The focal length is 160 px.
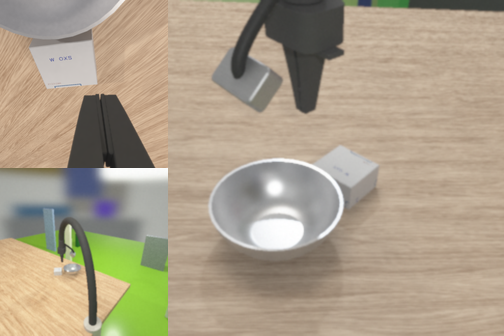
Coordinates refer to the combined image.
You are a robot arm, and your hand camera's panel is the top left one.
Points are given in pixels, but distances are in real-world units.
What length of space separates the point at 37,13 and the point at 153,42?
0.457ft

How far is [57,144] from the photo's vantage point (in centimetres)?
40.3

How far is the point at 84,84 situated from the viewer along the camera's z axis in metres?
0.202

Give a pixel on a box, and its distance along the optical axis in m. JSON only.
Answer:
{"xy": [66, 60], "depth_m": 0.176}

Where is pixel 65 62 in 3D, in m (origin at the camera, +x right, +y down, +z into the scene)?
(-0.020, -0.023, 0.178)

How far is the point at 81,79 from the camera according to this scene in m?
0.196

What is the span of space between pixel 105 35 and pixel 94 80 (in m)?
0.056

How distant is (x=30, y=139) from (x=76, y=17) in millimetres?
333

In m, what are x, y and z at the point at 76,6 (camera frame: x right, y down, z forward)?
(-0.007, -0.071, 0.147)

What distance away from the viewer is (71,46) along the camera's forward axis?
0.537 feet

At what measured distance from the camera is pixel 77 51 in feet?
0.549

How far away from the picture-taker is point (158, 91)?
0.263m

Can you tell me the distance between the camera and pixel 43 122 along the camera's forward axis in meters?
0.333

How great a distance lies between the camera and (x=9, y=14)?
13.9 centimetres
